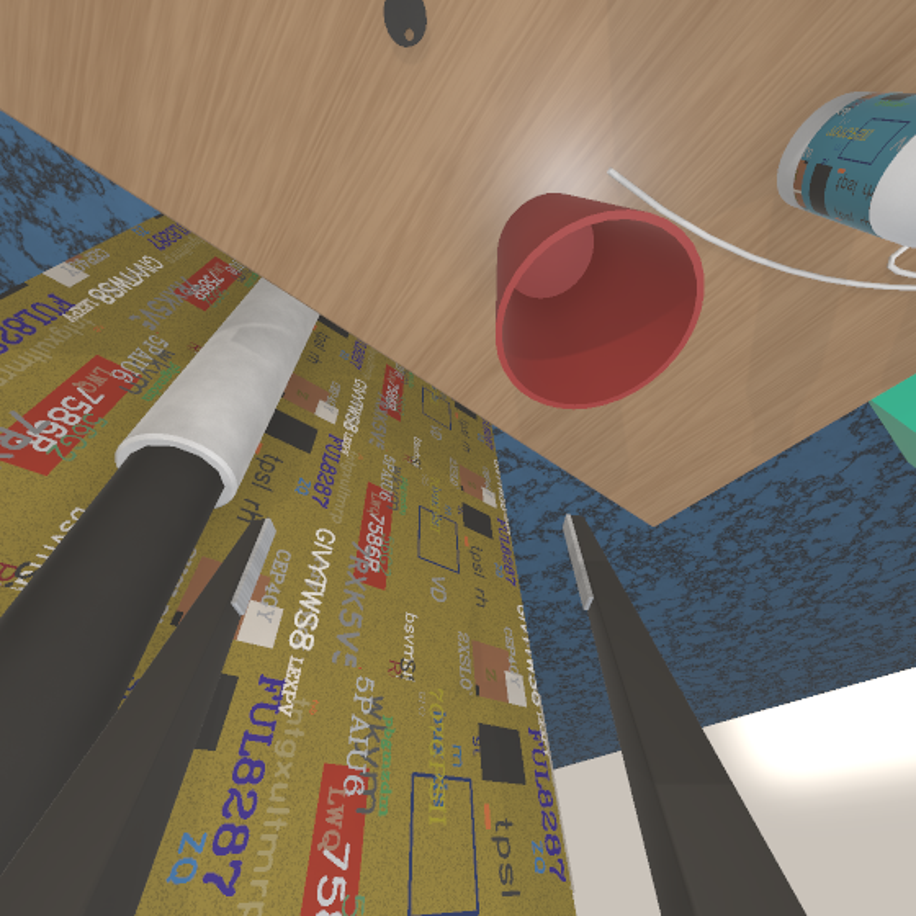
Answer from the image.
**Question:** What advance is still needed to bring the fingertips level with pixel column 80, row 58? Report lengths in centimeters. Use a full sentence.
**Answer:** In the pointing direction, the distance still to close between the jaws and pixel column 80, row 58 is 18.7 centimeters.

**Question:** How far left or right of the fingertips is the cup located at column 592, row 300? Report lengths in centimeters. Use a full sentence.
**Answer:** To line the gripper up with the cup located at column 592, row 300, it needs to move 9.5 centimeters to the right.

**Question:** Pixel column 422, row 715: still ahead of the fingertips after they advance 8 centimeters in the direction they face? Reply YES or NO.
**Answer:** NO

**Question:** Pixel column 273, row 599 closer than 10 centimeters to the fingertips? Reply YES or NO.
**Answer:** NO

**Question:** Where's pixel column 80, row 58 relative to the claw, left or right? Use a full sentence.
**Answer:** Relative to my fingers, pixel column 80, row 58 is on my left.

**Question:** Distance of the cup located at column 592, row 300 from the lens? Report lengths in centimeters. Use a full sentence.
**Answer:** The cup located at column 592, row 300 sits 24.5 centimeters from the camera.

